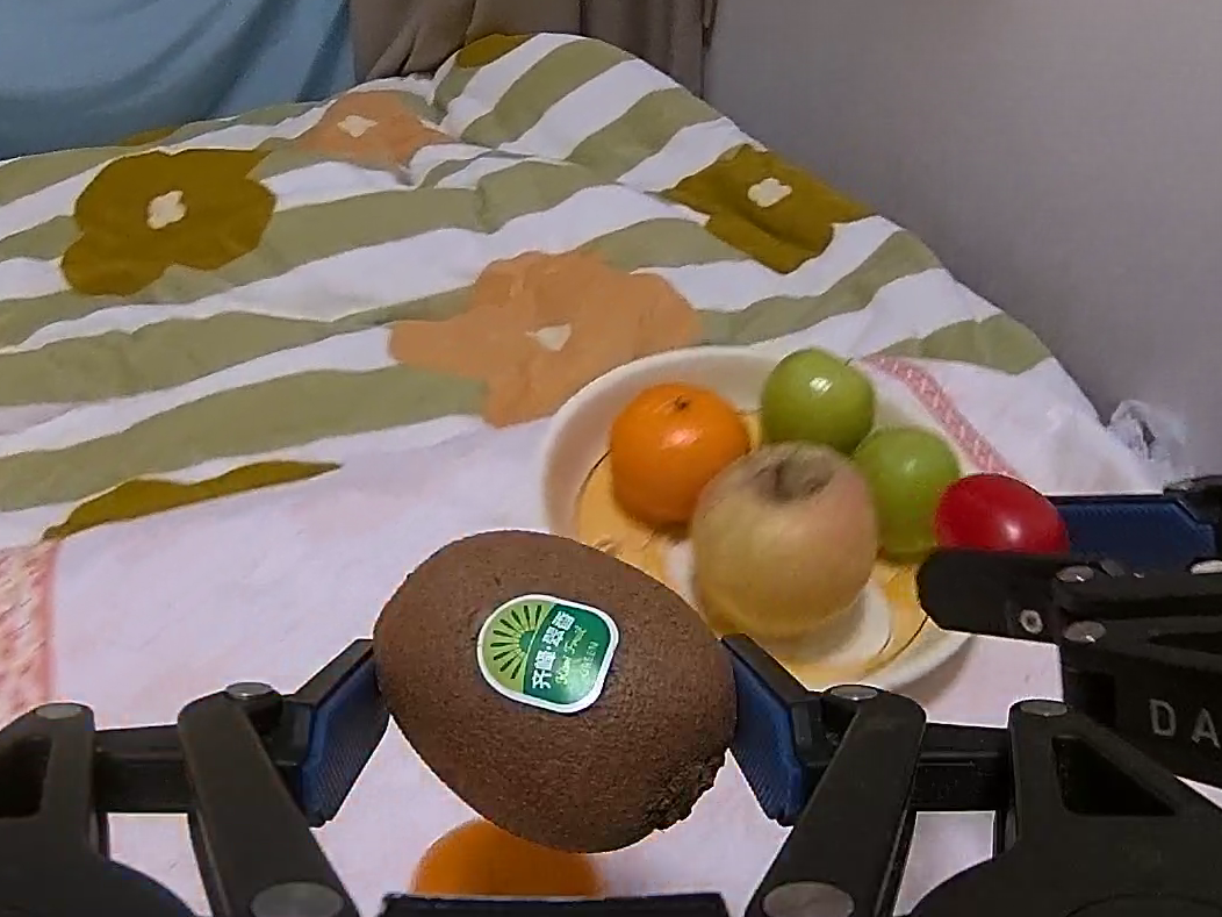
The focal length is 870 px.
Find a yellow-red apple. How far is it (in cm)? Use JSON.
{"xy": [784, 543], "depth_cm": 29.0}
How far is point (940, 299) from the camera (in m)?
0.773
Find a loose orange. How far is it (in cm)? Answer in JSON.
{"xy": [505, 862], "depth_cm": 22.4}
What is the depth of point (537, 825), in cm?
12.5
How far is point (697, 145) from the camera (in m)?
1.050
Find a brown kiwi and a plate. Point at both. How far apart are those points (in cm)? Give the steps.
Brown kiwi: pixel (558, 688), depth ≈ 12.1 cm
Plate: pixel (569, 455), depth ≈ 37.7 cm
Difference across the image ≈ 3.5 cm
Depth difference = 37.7 − 12.1 = 25.6 cm
Total distance = √(difference across the image² + depth difference²) = √(3.5² + 25.6²) = 25.8 cm
